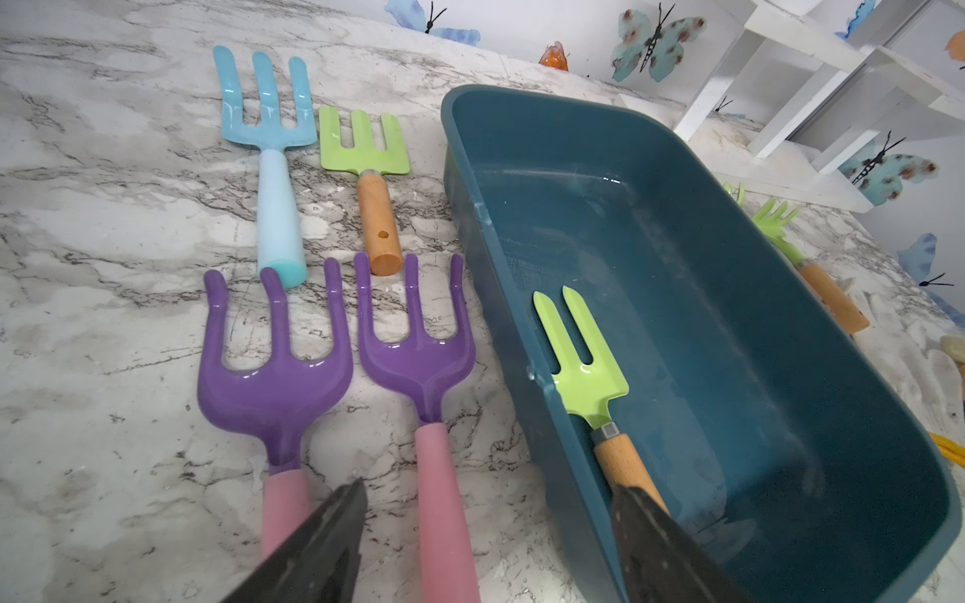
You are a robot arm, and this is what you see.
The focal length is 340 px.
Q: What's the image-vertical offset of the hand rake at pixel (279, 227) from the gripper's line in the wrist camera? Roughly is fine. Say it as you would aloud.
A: thirty-six millimetres up
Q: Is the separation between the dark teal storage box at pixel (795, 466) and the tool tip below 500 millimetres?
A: yes
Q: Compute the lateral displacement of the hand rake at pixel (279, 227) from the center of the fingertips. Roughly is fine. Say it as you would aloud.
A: one hundred twenty-four millimetres to the left
